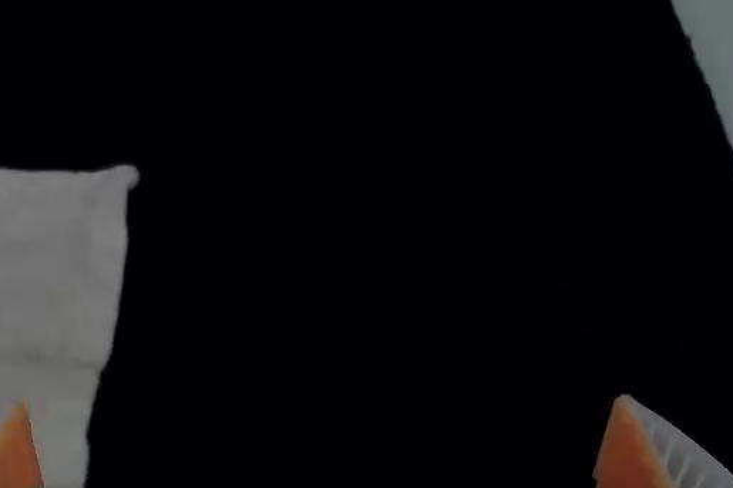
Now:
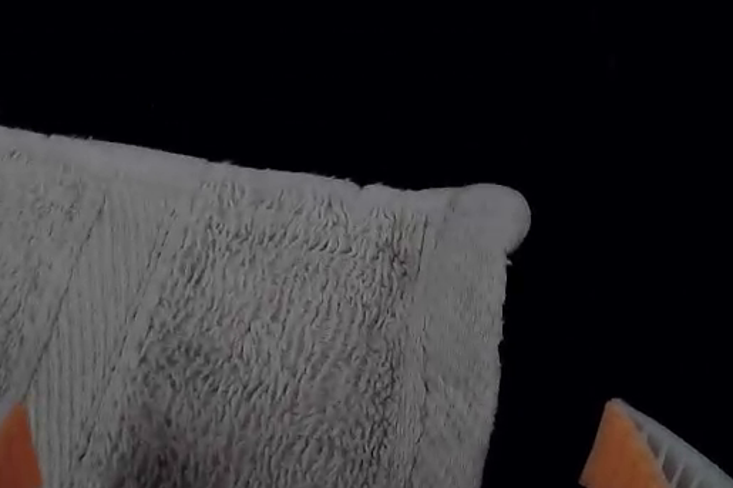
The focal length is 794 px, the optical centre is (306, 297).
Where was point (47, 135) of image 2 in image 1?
out of view
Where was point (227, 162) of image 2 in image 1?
[23, 169]
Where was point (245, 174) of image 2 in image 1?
[31, 173]
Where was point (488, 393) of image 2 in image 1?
[125, 239]
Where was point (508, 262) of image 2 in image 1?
[133, 192]
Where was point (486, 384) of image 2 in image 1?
[124, 236]
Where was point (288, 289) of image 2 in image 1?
[49, 215]
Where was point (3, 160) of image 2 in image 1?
out of view
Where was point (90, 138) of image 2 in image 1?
out of view
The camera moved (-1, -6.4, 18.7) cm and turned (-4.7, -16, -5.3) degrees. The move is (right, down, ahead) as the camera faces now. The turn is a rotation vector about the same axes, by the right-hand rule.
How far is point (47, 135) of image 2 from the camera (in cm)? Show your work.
Match in image 1: out of view, so can't triangulate
Depth by eye ≈ 16.2 cm
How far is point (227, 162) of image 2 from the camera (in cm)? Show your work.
Match in image 1: (23, 169)
Lens distortion: too large to triangulate
Depth by eye ≈ 14.7 cm
